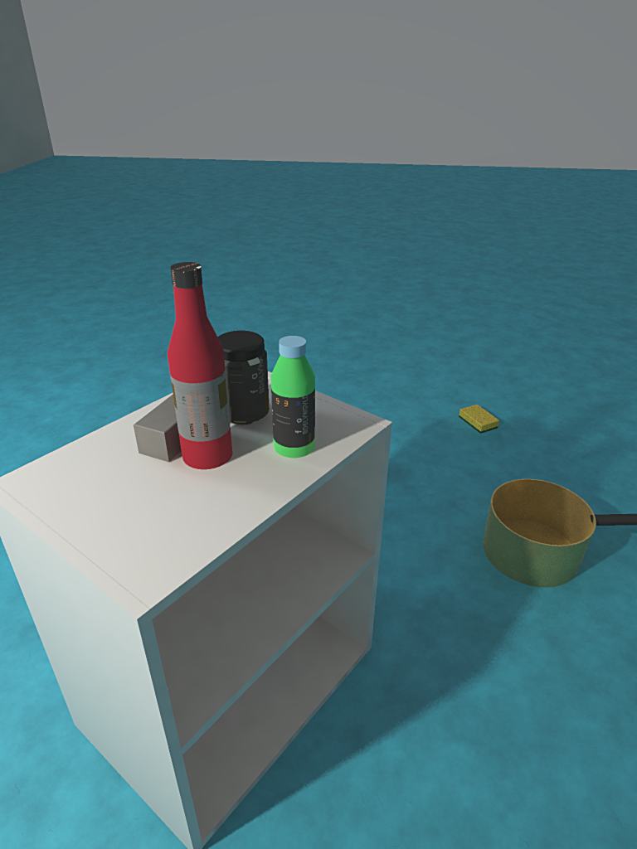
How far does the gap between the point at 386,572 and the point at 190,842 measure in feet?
1.89

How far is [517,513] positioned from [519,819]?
0.62 m

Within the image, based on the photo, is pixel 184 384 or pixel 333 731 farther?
pixel 333 731

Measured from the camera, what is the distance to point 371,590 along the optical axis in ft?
3.07

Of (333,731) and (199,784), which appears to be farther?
(333,731)

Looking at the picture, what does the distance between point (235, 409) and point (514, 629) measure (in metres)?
0.69

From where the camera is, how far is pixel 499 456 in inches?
59.59

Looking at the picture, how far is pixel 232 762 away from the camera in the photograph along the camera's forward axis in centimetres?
85.3

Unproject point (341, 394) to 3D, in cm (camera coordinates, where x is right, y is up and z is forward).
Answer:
(6.9, 9.2, 177.3)

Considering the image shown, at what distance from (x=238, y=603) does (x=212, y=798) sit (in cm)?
27.5

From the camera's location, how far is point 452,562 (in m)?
1.20

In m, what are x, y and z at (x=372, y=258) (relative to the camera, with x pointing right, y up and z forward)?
(0.268, 0.821, 2.889)

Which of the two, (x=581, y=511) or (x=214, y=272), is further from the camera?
(x=214, y=272)

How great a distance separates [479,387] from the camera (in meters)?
1.81

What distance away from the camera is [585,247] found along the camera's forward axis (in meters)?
3.08

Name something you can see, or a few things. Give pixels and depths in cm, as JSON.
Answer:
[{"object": "pot", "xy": [541, 523], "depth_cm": 129.7}]

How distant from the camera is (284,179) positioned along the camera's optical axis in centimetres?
451.1

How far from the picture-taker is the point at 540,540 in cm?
125.4
